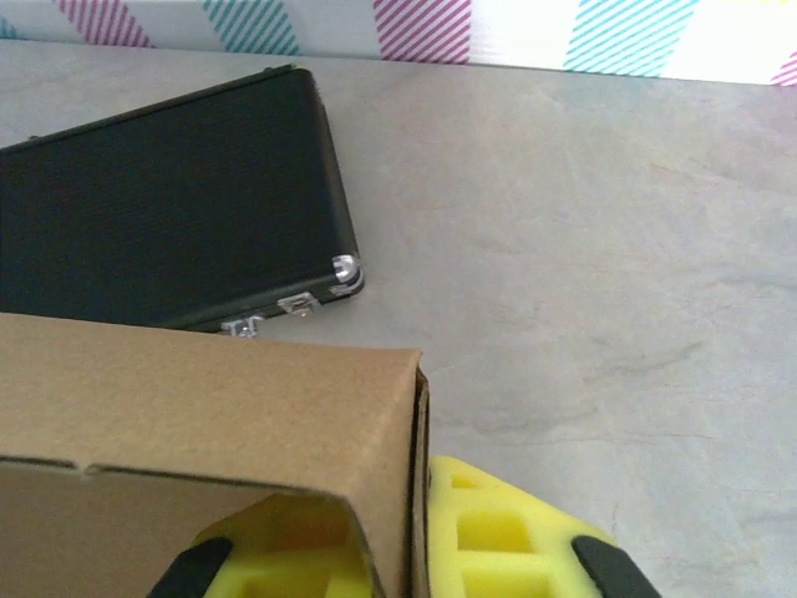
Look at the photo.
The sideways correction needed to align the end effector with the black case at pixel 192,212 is sixteen centimetres left.
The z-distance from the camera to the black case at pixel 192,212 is thirty-eight centimetres.
